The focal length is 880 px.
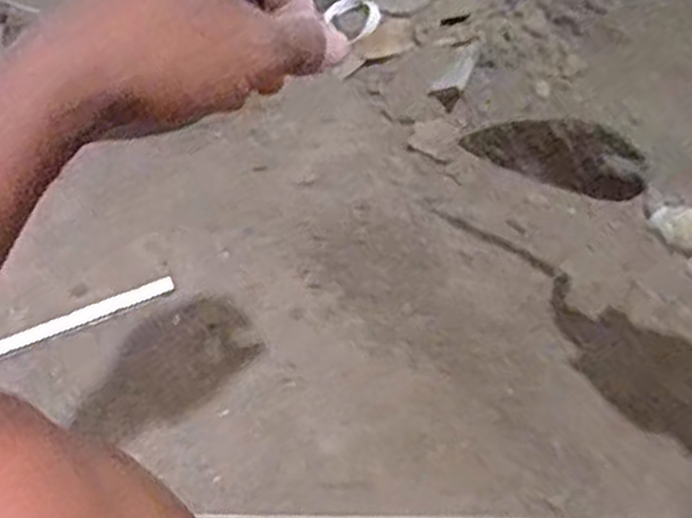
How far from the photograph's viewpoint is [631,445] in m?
0.81

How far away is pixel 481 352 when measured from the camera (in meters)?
0.82

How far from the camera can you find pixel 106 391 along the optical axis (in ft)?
2.43

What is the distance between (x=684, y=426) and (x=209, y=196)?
0.48 metres

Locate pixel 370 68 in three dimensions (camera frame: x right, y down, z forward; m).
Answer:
(0.020, -0.193, 0.929)

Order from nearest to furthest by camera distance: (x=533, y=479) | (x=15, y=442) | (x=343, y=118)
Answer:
(x=15, y=442) → (x=533, y=479) → (x=343, y=118)

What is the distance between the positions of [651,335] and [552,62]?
1.016 ft

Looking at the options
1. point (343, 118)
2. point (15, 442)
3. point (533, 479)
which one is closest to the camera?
point (15, 442)

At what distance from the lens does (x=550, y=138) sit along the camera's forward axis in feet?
2.27

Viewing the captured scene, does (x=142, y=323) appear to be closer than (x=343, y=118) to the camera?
Yes

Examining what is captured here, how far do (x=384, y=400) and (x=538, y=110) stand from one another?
0.35 metres

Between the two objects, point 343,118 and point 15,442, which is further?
point 343,118

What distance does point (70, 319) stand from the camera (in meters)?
0.77

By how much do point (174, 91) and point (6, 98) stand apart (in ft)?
0.20

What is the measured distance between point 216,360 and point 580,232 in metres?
0.37

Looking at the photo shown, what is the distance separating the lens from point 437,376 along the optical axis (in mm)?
808

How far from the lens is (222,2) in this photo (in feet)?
1.03

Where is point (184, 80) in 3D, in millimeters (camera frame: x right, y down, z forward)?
(-57, -62, 304)

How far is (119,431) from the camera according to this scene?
72.0 centimetres

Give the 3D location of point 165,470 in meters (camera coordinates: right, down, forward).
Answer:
(-0.152, 0.178, 0.713)

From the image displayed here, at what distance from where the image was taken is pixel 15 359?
2.443 feet

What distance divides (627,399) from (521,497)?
0.451 feet
